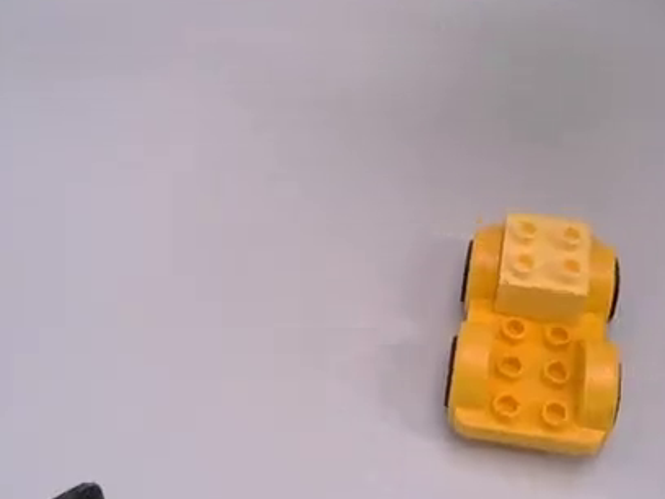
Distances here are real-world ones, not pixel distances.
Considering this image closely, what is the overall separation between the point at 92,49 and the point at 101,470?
0.291 meters

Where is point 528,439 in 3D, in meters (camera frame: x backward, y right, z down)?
(-0.203, 0.065, 0.063)

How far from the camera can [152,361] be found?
0.856 feet

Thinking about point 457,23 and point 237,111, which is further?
point 457,23

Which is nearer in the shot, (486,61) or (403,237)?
(403,237)

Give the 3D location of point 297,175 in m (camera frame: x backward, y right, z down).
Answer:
(-0.329, -0.017, -0.037)

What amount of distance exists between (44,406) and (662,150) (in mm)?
310

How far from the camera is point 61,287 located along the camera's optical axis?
292mm

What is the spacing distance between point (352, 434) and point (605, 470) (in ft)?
0.297

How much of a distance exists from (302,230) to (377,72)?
0.441ft

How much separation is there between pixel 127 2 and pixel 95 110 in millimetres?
127

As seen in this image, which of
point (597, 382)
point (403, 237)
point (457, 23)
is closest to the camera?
point (597, 382)

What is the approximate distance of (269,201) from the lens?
12.49 inches

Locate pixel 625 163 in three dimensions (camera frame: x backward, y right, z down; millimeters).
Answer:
(-314, 151, -45)

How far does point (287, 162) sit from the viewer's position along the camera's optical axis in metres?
0.336

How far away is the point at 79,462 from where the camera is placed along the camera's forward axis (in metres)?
0.235

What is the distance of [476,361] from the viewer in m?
0.208

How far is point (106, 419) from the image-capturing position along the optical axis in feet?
0.805

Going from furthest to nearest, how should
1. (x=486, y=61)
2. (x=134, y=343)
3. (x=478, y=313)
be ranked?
(x=486, y=61) > (x=134, y=343) > (x=478, y=313)

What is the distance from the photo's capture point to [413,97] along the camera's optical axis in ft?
1.200

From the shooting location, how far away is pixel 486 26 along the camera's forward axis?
41.3cm

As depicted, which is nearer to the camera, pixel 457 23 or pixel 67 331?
pixel 67 331

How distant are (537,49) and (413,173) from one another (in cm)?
14.1
